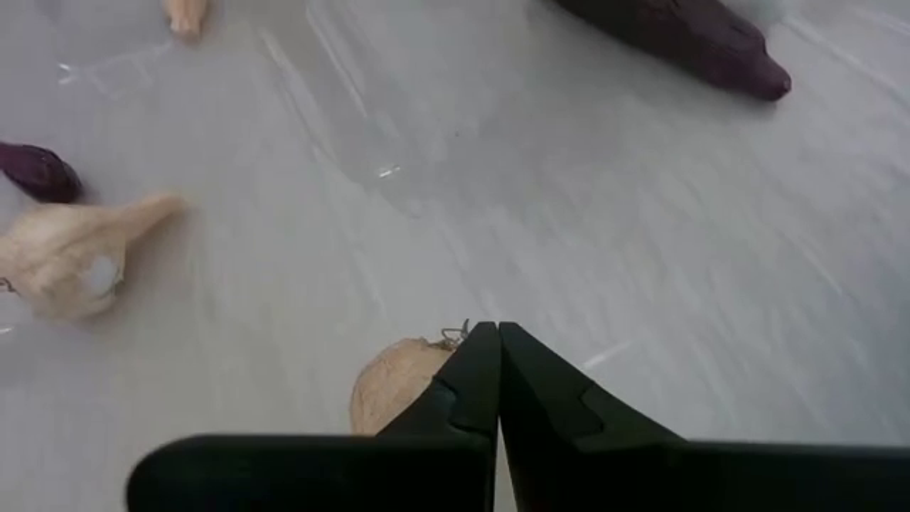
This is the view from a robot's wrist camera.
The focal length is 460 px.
Work out how far the gripper fingertips are from the beige garlic bulb. [centimeters] A rough figure will do. Reply in plain English.
=> Measured at the fingertips, my distance to the beige garlic bulb is 4 centimeters.
